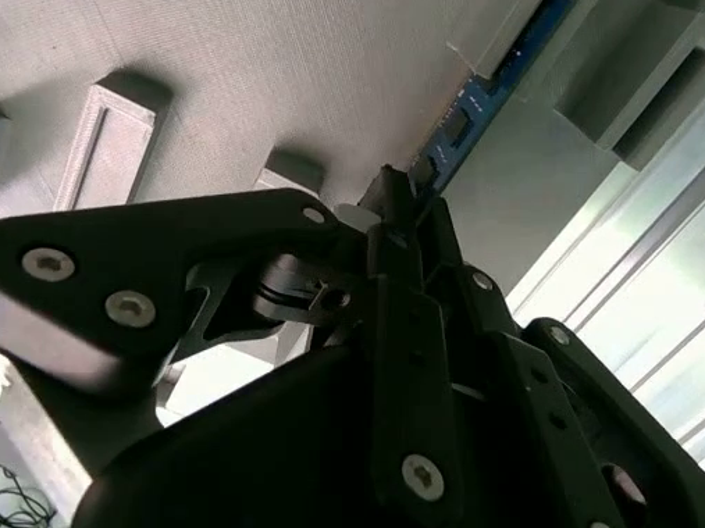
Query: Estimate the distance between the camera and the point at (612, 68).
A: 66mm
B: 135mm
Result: B
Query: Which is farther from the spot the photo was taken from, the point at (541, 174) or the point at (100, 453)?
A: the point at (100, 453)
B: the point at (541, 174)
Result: B
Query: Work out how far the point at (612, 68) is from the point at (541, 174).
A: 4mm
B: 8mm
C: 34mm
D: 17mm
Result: C
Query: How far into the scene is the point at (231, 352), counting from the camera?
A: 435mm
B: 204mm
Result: B
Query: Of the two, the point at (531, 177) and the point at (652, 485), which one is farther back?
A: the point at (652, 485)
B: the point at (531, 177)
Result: B
